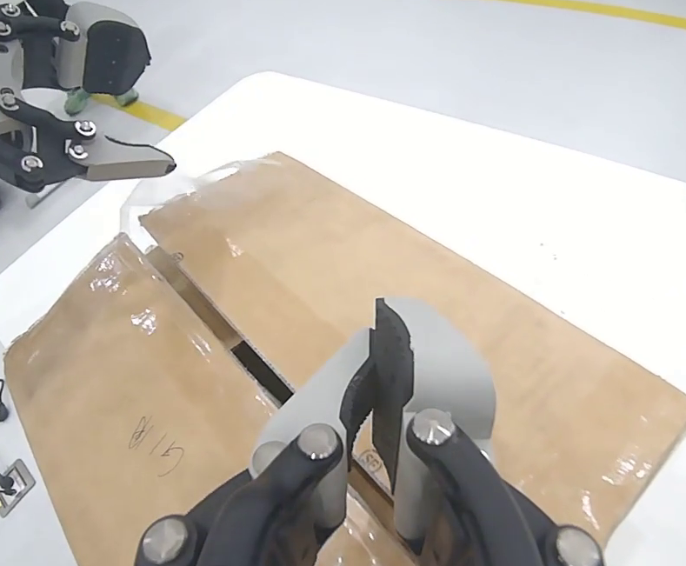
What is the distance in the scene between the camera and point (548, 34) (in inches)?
70.20

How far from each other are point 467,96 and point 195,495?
1762 mm

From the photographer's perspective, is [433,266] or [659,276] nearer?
[433,266]

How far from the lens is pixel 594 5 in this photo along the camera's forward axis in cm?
185.0

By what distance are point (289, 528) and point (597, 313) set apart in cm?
37.5

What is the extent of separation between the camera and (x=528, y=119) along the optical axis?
1.485m

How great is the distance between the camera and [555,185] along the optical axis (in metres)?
0.461

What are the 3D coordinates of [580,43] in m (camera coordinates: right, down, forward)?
(0.970, -0.997, 1.697)

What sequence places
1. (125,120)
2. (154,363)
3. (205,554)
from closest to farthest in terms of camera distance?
(205,554) < (154,363) < (125,120)

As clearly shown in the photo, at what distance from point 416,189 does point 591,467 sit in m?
0.414

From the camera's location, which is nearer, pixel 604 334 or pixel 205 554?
pixel 205 554

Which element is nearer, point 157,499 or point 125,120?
point 157,499

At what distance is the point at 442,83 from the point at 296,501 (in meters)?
1.906

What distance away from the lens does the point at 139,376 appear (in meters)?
0.226

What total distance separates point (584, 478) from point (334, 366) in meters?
0.111

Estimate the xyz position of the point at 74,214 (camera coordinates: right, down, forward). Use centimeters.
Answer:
(-40.8, -10.2, 67.0)

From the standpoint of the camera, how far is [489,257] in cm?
42.8

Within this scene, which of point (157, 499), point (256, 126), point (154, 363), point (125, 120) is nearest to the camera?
point (157, 499)

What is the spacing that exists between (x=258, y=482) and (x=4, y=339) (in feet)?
2.059

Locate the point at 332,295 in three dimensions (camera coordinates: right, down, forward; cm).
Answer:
(-0.7, 0.7, 22.7)

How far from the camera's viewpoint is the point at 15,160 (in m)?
0.220

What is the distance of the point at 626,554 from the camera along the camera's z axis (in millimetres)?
243

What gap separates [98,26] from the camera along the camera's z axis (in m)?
0.268
